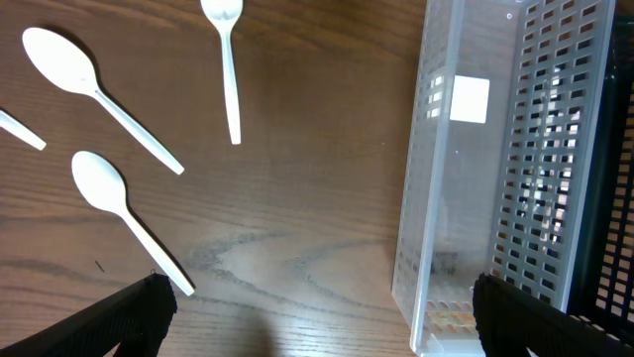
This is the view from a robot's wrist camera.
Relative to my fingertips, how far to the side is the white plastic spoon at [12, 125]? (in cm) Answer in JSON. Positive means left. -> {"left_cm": 27.3}
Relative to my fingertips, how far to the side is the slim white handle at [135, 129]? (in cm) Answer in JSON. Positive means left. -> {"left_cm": 17.1}
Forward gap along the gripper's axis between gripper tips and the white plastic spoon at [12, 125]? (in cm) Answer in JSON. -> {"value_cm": 20.5}
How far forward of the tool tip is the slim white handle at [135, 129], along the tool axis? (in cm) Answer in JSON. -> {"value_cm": 21.6}
